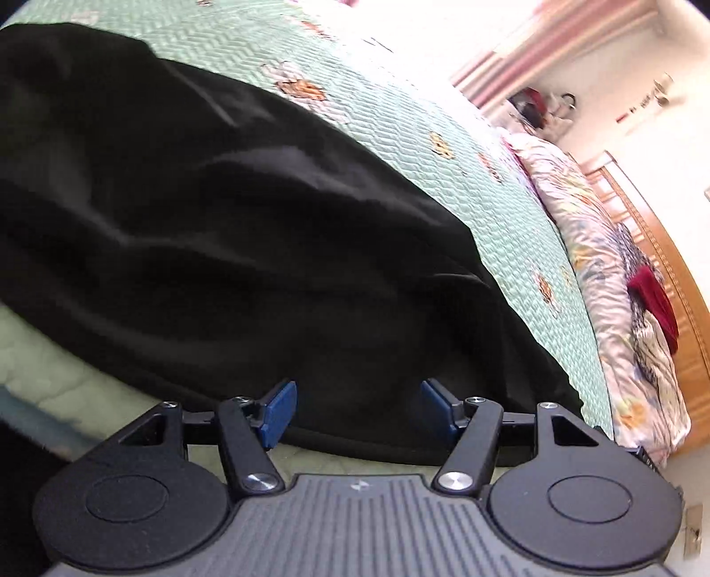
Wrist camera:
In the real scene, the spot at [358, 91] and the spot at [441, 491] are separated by 20.2 inches, point to point.
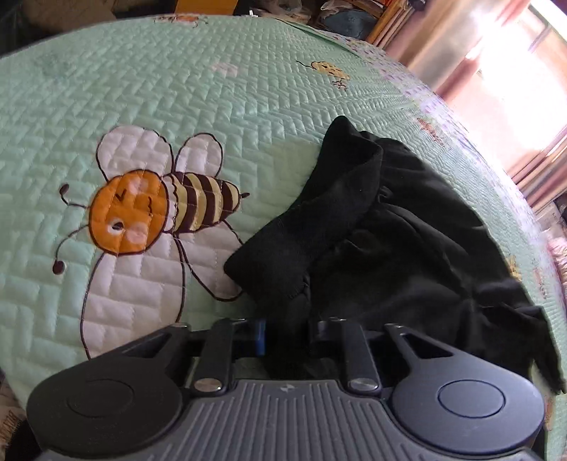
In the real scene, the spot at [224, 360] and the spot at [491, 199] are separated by 30.2 inches, point to point.
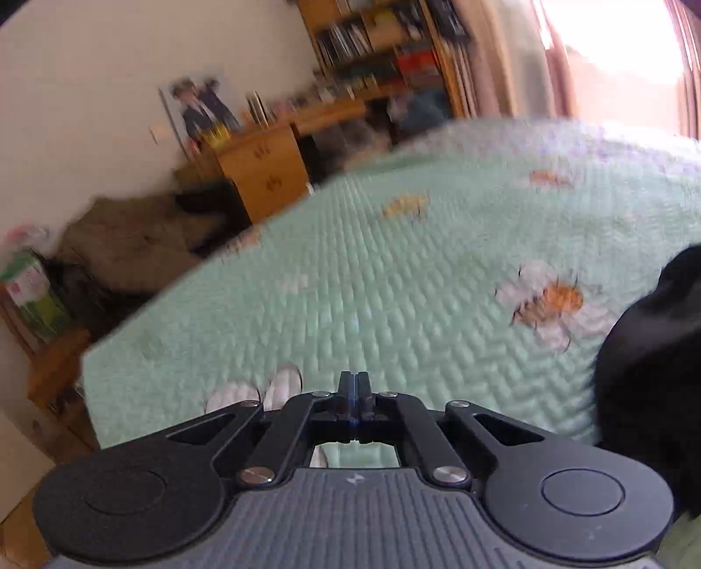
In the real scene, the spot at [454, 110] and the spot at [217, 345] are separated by 80.4 inches, point to point.
